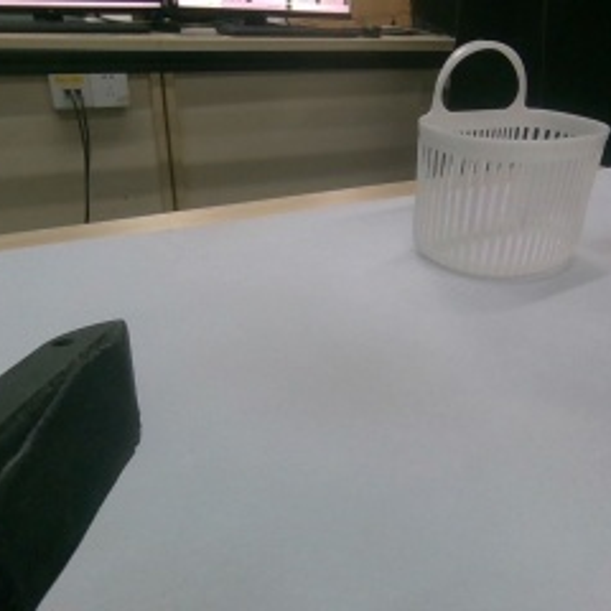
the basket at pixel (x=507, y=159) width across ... 11.7 centimeters
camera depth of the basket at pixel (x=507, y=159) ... 32.9 centimeters
